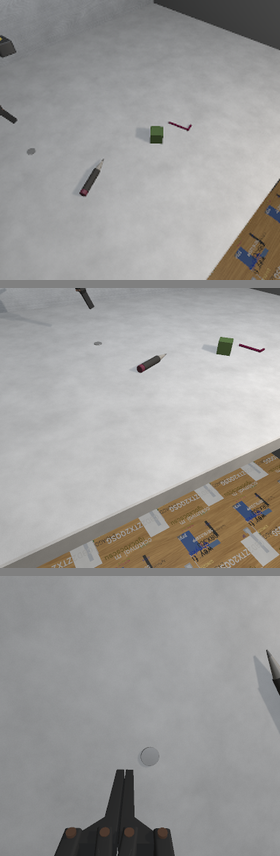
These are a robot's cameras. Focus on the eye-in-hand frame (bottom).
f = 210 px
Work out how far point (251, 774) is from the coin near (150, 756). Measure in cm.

~12.4 centimetres

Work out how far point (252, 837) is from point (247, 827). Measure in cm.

~1.3 centimetres

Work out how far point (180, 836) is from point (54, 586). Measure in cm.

~28.4 centimetres

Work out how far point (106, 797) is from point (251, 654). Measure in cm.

~22.6 centimetres

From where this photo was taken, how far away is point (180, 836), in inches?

~9.1 inches

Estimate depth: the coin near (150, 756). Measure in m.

~0.223 metres

